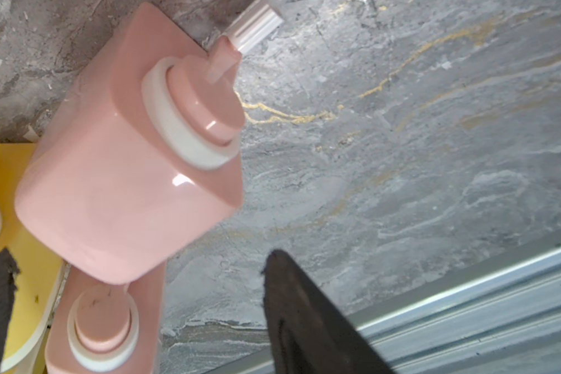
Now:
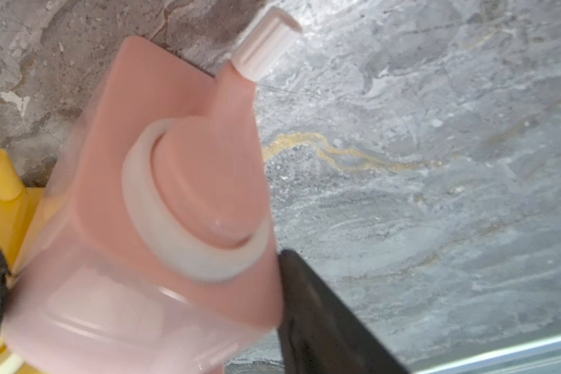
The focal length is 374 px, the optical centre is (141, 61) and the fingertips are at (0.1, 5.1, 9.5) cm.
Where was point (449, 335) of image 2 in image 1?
[367, 286]
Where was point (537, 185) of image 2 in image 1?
[409, 134]
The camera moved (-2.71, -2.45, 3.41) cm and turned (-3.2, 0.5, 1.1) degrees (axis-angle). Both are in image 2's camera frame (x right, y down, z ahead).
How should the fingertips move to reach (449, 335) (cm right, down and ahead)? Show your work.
Same point in image 1: (367, 286)
Lens distortion: small
With the camera's turn undone = (367, 286) rotated by (3.2, -0.5, -1.1) degrees = (360, 253)
Shift in x = 360 − 449 = -89 px
Pixels from centre = 360 − 141 = 219 px
Depth = (focal length × move right − pixels from centre × move ahead) / shift = (374 × (-2.71) − 219 × 3.41) / (-89) = (-1013.54 − 746.79) / (-89) = -1760.33 / (-89) = 19.8 cm
Right of the camera ≈ 16.4 cm
Down from the camera ≈ 13.6 cm
Offset = (right, down, depth) − fingertips = (16.4, 13.6, 19.8) − (0.1, 5.1, 9.5) = (16.3, 8.5, 10.3) cm
Between the fingers? no
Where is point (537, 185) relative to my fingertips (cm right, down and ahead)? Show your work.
Same point in image 1: (409, 134)
Lens distortion: small
With the camera's turn undone = (409, 134) rotated by (3.2, -0.5, -1.1) degrees = (403, 107)
Shift in x = 403 − 537 = -134 px
Pixels from centre = 403 − 141 = 262 px
Depth = (focal length × move right − pixels from centre × move ahead) / shift = (374 × (-2.71) − 262 × 3.41) / (-134) = (-1013.54 − 893.42) / (-134) = -1906.96 / (-134) = 14.2 cm
Right of the camera ≈ 15.2 cm
Down from the camera ≈ 4.4 cm
Offset = (right, down, depth) − fingertips = (15.2, 4.4, 14.2) − (0.1, 5.1, 9.5) = (15.1, -0.7, 4.7) cm
Between the fingers? no
